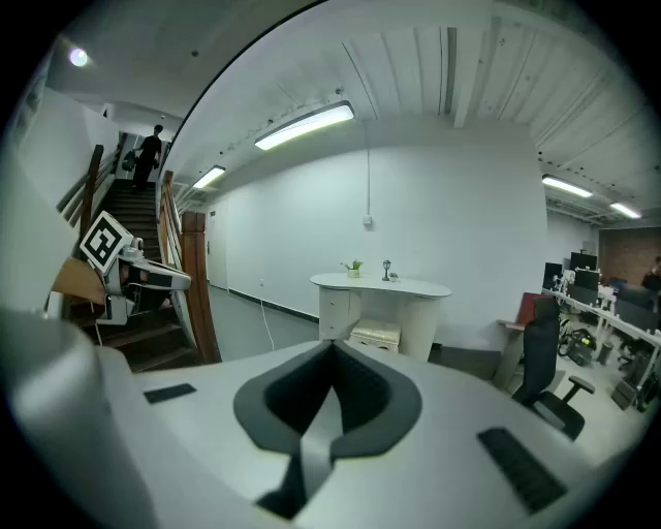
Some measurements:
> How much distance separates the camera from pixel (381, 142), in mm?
1525mm
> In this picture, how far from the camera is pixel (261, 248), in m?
2.53m
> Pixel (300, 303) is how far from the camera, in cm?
224cm
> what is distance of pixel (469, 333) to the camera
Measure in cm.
127cm
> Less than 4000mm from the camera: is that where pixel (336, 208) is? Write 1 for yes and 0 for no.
1
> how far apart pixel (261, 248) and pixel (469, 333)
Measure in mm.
3121mm
